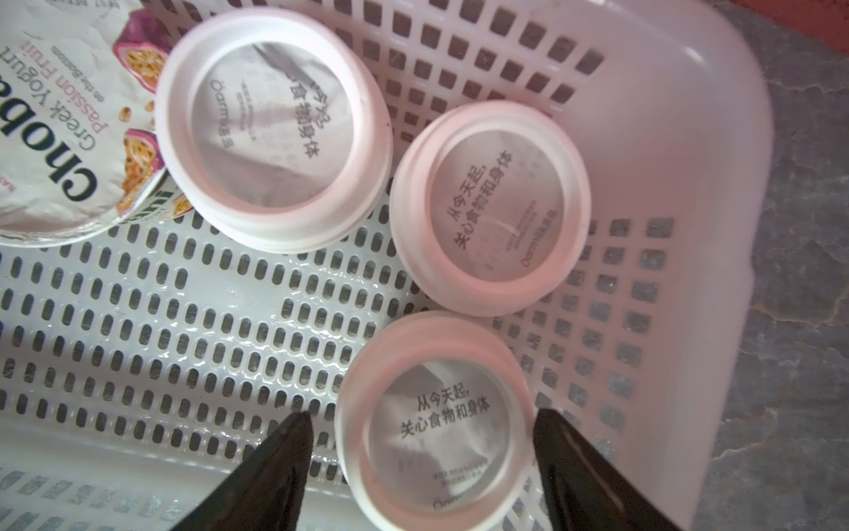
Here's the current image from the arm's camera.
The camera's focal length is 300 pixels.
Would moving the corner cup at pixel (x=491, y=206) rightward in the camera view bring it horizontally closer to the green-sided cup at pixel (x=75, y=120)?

no

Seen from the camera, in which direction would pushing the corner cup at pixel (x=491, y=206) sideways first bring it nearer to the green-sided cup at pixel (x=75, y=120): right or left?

left

